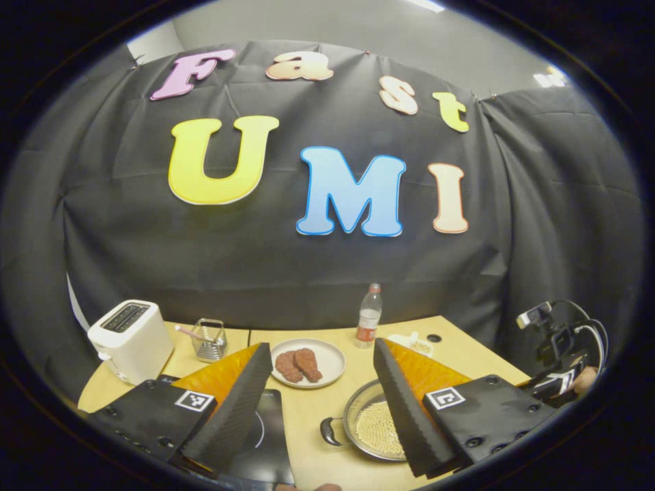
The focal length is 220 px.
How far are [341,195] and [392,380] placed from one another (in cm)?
58.6

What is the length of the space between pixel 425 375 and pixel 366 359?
525 mm

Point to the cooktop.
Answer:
[263, 437]

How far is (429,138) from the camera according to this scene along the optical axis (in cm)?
65.0

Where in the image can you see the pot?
(373, 426)

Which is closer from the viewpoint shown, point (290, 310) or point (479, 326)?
point (290, 310)

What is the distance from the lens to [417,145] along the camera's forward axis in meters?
0.644

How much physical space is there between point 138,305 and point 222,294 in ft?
0.918

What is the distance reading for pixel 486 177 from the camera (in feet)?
2.392

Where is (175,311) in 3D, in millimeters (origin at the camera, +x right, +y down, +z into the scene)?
(-525, 260, 588)

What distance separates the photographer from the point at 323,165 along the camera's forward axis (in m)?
0.593

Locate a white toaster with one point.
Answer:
(130, 340)

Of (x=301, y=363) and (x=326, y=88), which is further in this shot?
(x=326, y=88)

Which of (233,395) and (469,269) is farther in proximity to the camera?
(469,269)

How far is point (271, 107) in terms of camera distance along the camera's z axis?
1.732ft

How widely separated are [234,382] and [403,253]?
2.250 ft

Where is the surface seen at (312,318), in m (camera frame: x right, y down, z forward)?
(-0.049, 0.275, 0.689)

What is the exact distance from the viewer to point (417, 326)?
27.20 inches

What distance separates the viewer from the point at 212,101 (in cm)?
47.3

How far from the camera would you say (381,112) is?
0.599 m

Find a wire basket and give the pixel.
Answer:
(211,333)
